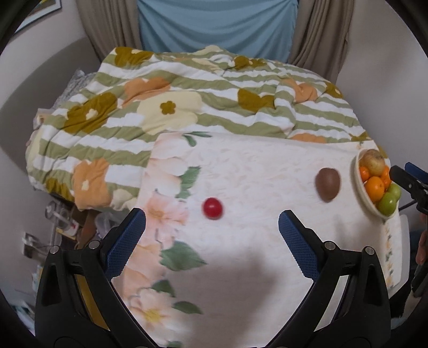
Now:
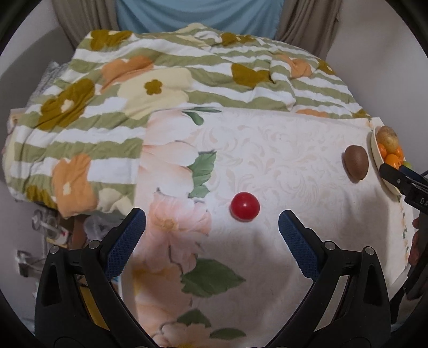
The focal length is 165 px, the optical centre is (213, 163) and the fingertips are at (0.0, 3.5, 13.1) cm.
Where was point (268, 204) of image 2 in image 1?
[233, 210]
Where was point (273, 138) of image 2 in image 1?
[249, 160]
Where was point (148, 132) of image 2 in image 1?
[154, 148]
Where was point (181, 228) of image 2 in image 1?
[167, 217]
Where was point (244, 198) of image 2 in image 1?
[211, 201]
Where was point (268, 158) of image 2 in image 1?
[241, 175]
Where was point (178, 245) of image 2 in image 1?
[163, 229]
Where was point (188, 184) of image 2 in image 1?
[177, 188]
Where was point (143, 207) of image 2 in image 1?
[143, 202]
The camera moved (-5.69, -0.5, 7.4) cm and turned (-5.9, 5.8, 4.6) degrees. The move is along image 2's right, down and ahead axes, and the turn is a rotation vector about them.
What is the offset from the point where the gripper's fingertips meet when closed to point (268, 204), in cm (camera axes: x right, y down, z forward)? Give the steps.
In image 1: (233, 210)
Lens distortion: small
Corrected for the turn = (233, 210) rotated by (5.9, -5.8, -4.6) degrees = (219, 191)
Parallax in x = 219 - 268 = -49 px
Pixels from centre = 219 - 213 = 6 px
Depth = (focal length * move right - pixels from centre * move ahead) / parallax = (165 * (-5.69) - 6 * 7.4) / (-49) = (-938.85 - 44.4) / (-49) = -983.25 / (-49) = 20.1 cm
Right of the camera ~ 7.2 cm
Down from the camera ~ 5.3 cm
Offset = (right, down, depth) - fingertips = (7.2, 5.3, 20.1) - (0.0, 3.5, 13.1) = (7.2, 1.8, 7.0) cm
Between the fingers? no
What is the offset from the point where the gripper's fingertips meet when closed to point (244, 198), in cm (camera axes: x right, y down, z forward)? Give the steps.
In image 1: (211, 201)
Lens distortion: small
Corrected for the turn = (211, 201) rotated by (5.9, -5.8, -4.6) degrees = (197, 184)
Parallax in x = 197 - 244 = -47 px
Pixels from centre = 197 - 213 = -16 px
Depth = (focal length * move right - pixels from centre * move ahead) / parallax = (165 * (-5.69) - (-16) * 7.4) / (-47) = (-938.85 - (-118.4)) / (-47) = -820.45 / (-47) = 17.5 cm
Right of the camera = (x - centre x) * depth / focal length = (244 - 213) * 17.5 / 165 = 3.3 cm
Down from the camera = (y - centre y) * depth / focal length = (198 - 163) * 17.5 / 165 = 3.7 cm
Offset = (right, down, depth) - fingertips = (3.3, 3.7, 17.5) - (0.0, 3.5, 13.1) = (3.3, 0.2, 4.4) cm
Between the fingers? no
